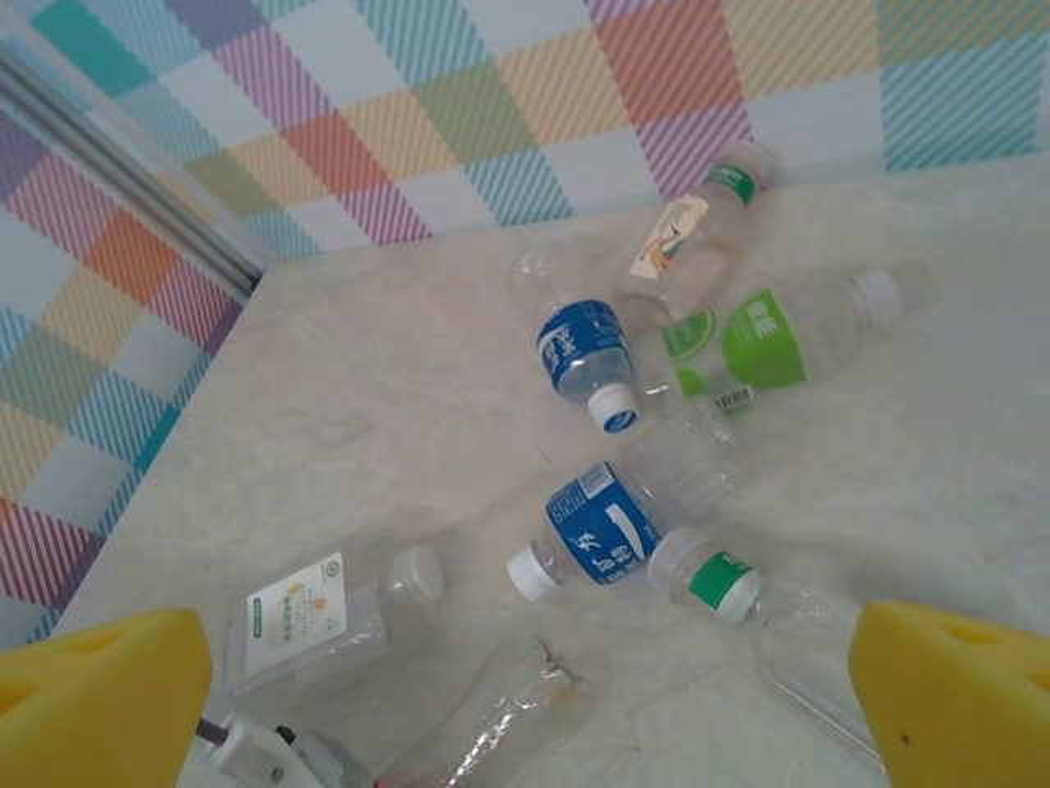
Roughly where is the white lid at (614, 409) relative to the camera, in cm? Use x right, y down, z forward for the axes and give x, y, z. Answer: 6.5, 0.9, 43.2
Report x, y, z in cm for the bottle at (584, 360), relative to the camera, with axes x right, y down, z forward. Answer: 4.6, -2.4, 44.1
